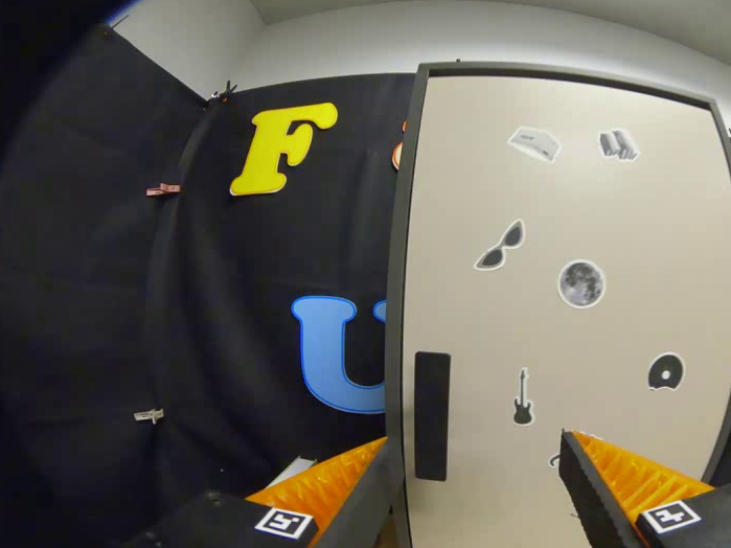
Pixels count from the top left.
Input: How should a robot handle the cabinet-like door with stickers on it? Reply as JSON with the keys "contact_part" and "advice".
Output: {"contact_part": "the dark vertical strip near the door's left edge", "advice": "Line up with the strip and move gently, without scraping the stickers or hitting the frame."}
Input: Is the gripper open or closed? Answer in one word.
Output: Open
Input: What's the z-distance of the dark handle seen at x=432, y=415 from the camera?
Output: The estimated depth of the dark handle seen at x=432, y=415 from the camera is 11.3 inches.
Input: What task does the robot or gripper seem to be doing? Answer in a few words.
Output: Probably opening or closing a door
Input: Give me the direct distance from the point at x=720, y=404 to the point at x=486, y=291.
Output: The distance of the point at x=720, y=404 from the point at x=486, y=291 is about 11.6 inches.
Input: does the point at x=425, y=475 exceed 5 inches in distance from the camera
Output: Yep.
